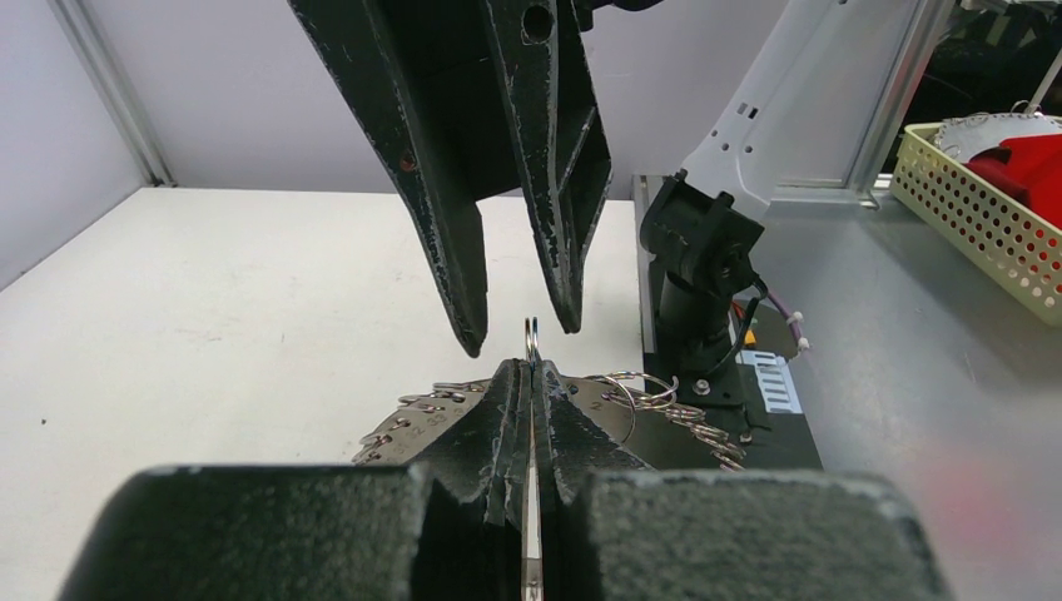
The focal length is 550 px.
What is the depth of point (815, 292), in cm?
56.1
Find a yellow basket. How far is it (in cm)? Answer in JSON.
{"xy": [1008, 241], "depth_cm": 53.9}
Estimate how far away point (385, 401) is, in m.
0.47
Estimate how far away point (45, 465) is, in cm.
42.3
